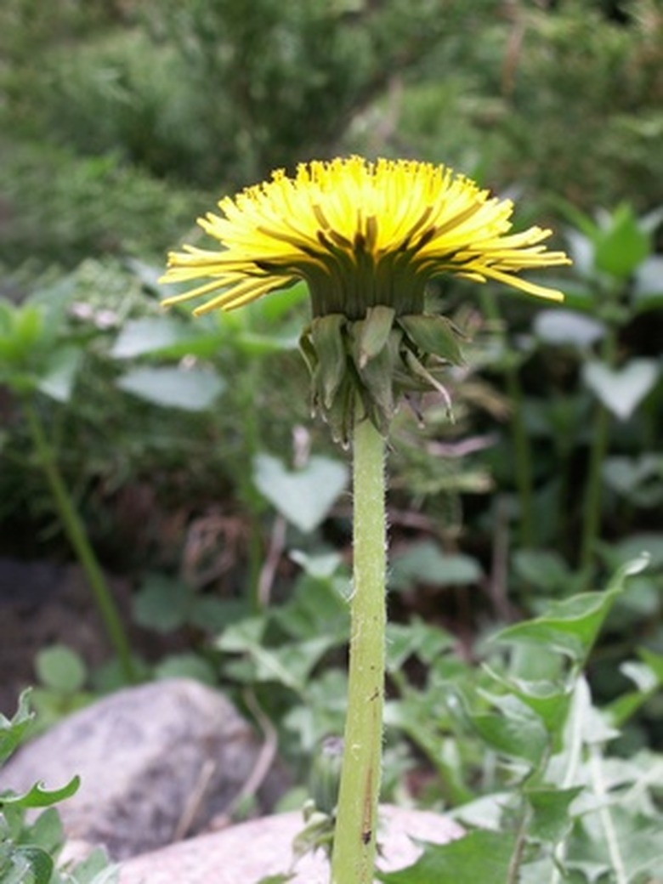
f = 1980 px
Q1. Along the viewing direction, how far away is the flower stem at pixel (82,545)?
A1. 37 centimetres.

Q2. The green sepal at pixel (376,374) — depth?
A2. 20 centimetres.

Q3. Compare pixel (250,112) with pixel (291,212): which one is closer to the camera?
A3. Pixel (291,212).

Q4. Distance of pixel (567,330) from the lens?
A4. 43 centimetres.

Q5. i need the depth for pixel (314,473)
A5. 35 centimetres.

